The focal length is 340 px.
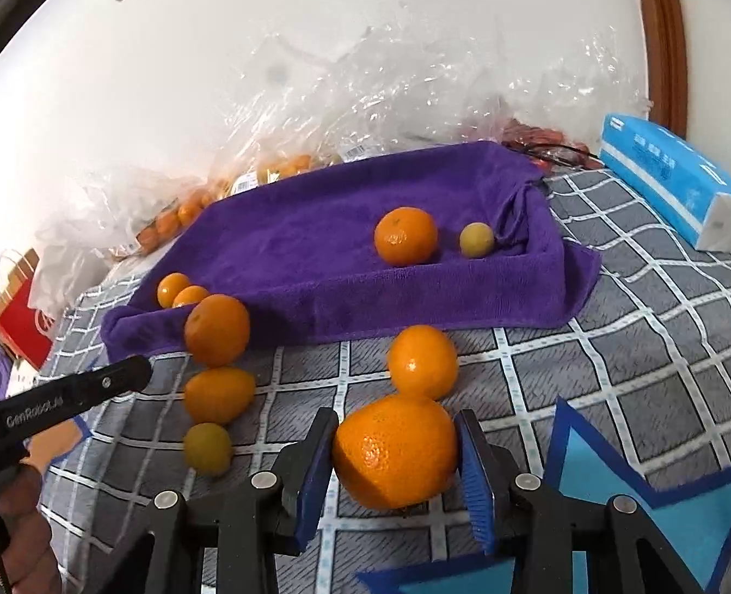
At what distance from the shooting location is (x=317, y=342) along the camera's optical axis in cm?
19.2

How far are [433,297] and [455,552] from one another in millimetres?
116

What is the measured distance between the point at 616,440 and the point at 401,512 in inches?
3.69

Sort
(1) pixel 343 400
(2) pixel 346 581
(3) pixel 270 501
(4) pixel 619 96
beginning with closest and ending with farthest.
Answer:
(3) pixel 270 501, (2) pixel 346 581, (1) pixel 343 400, (4) pixel 619 96

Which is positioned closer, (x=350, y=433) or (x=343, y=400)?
(x=350, y=433)

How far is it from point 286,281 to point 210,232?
16.0 cm

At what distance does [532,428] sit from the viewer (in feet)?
0.393

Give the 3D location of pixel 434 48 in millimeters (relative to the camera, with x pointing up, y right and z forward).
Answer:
(241, 58, 253)

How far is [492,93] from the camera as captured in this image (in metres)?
0.270

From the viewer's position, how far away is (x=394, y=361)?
145 mm

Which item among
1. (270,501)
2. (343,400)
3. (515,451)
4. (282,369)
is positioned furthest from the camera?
(282,369)

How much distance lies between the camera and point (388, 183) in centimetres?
32.6

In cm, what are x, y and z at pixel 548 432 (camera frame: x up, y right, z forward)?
(-5.5, 7.5, 11.6)

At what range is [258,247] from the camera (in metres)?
0.308

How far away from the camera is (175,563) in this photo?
4.4cm

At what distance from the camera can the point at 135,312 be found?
9.22 inches

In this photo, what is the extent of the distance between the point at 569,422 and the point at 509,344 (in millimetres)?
51

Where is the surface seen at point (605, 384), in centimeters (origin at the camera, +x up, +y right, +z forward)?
(-3.7, 10.7, 11.9)

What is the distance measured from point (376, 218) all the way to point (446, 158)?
100 millimetres

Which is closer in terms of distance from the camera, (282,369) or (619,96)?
(282,369)

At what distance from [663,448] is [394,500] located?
0.374 feet

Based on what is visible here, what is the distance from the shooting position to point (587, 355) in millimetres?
133

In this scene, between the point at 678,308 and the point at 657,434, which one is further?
the point at 678,308
